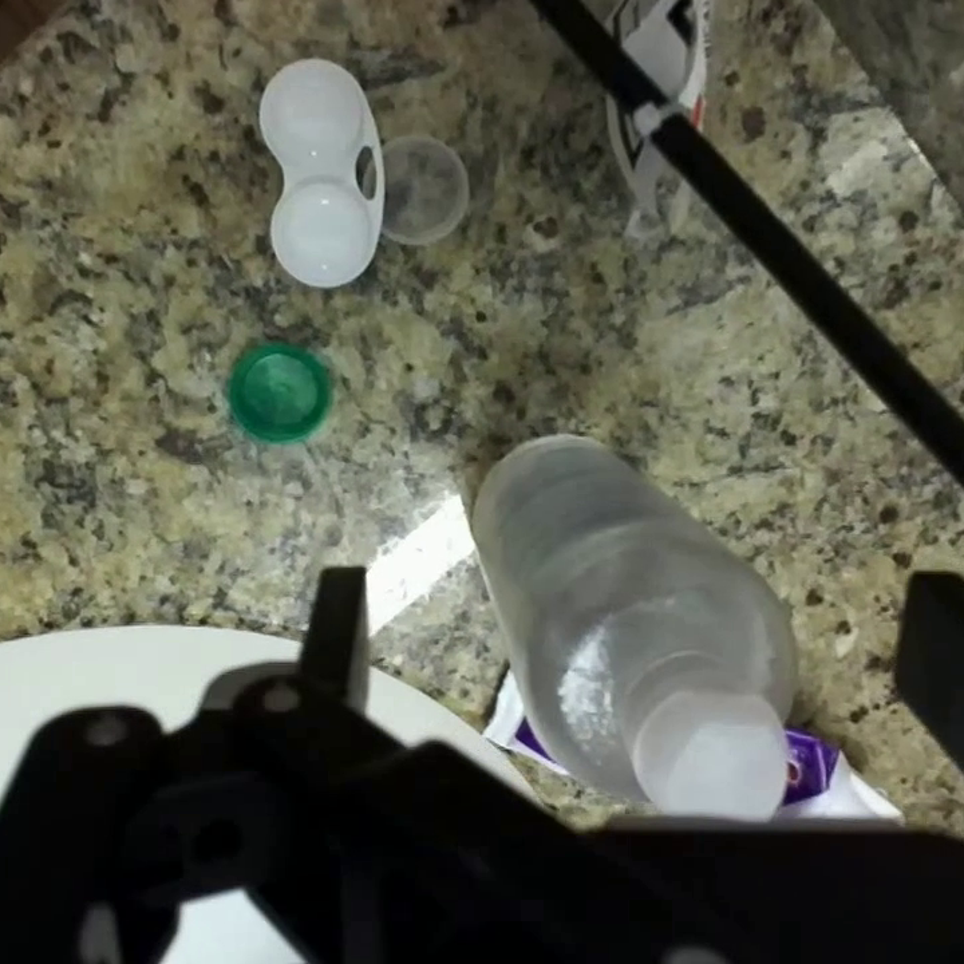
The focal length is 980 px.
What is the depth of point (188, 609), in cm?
31.7
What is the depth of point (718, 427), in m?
0.31
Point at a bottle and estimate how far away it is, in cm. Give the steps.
Location: (646, 620)
Opposite edges: (545, 746), (717, 537)
Span in the image = sqrt((717 - 545)**2 + (746 - 537)**2) = 271 px
Real span ~ 5.5 cm
Distance = focal length * real span / span in the image = 980 * 5.5 / 271 = 19.9 cm
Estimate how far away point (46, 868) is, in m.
0.09
